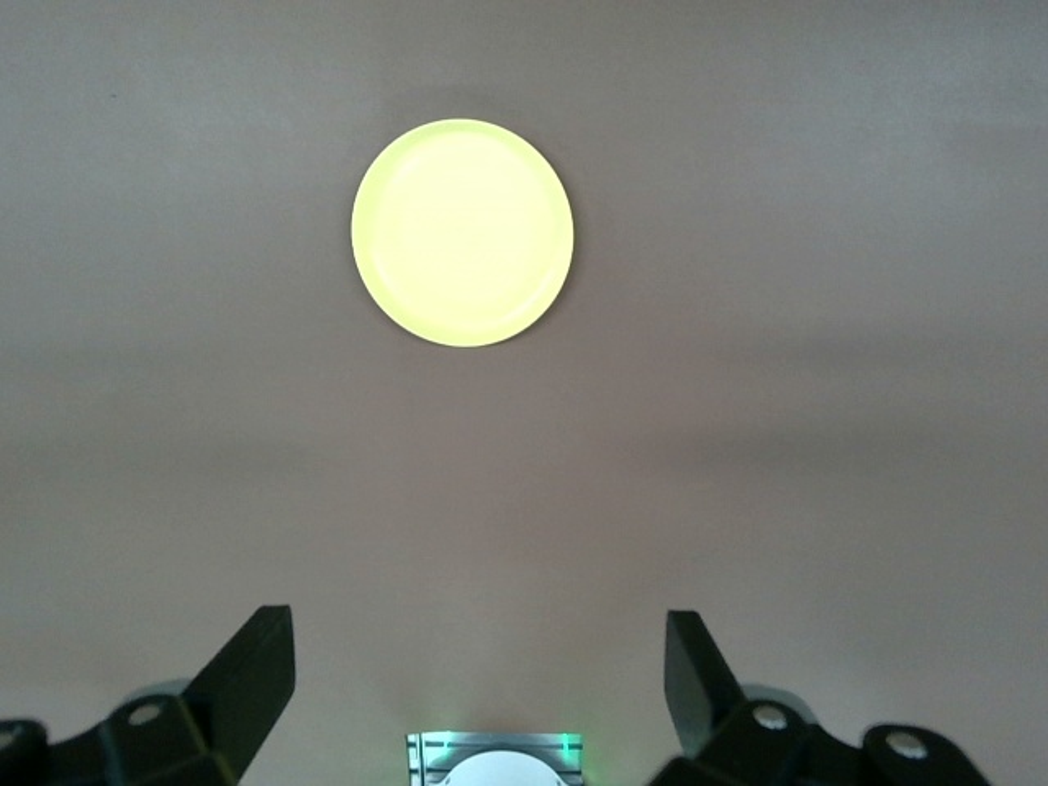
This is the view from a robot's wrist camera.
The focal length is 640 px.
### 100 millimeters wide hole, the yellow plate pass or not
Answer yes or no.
No

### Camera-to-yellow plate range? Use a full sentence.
Along the camera's viewing axis, the yellow plate is 541 millimeters out.

